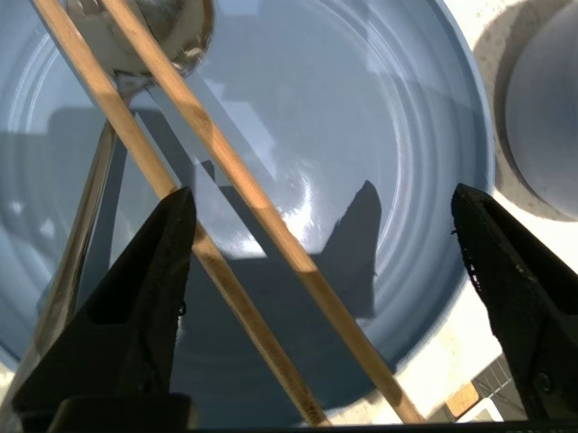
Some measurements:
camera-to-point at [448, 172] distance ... 17.0 cm
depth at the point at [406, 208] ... 17.5 cm
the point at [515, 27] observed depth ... 19.4 cm
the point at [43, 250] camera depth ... 15.2 cm
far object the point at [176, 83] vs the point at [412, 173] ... the point at [412, 173]
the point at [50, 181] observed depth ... 15.7 cm
